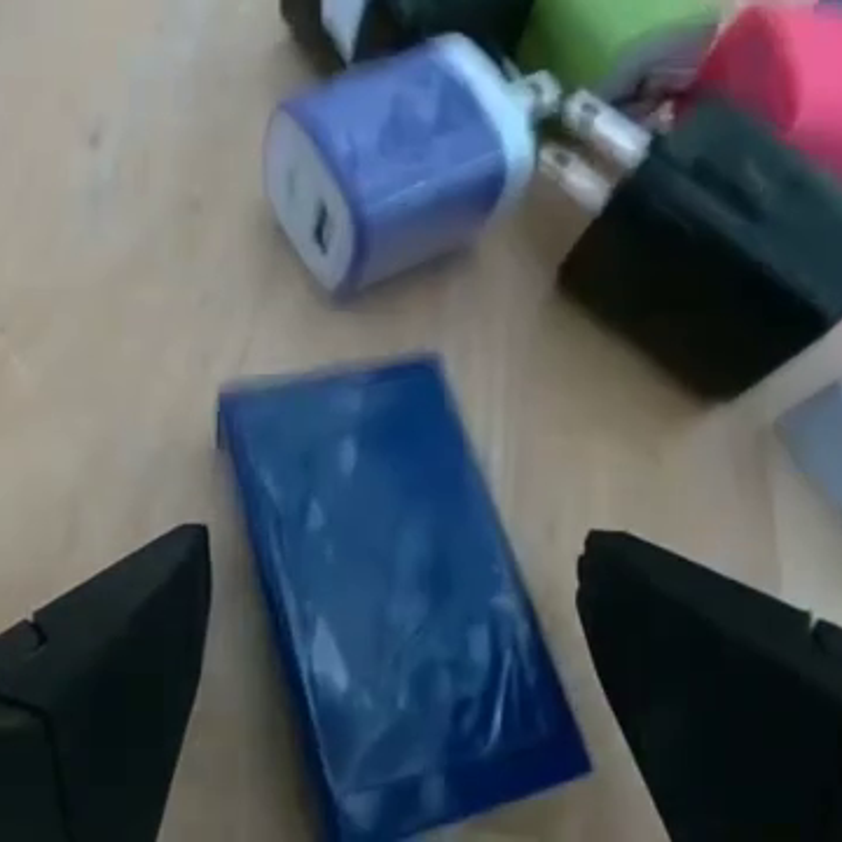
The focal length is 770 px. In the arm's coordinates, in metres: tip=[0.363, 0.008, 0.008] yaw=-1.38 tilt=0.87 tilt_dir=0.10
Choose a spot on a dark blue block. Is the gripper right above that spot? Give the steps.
Dark blue block: pixel (436, 716)
Going straight down, the gripper lands at: (390, 557)
Gap right in the image ≈ 0.003 m
Gap up in the image ≈ -0.023 m
Image right, in the arm's axes = (cos(yaw), sin(yaw)) = (cos(-1.38), sin(-1.38)) = (0.190, -0.982)
Image up, in the arm's axes = (-sin(yaw), cos(yaw)) = (0.982, 0.190)
Move = gap right × image right + gap up × image up = 0.003 × (0.190, -0.982) + (-0.023) × (0.982, 0.190) = (-0.022, -0.007) m
Goal = tip + move = (0.363, 0.008) + (-0.022, -0.007) = (0.341, 0.001) m
Length of the move = √((-0.022)² + (-0.007)²) = 0.023 m
Lined up (within 0.02 m)? 0.023 ≥ 0.02, so no
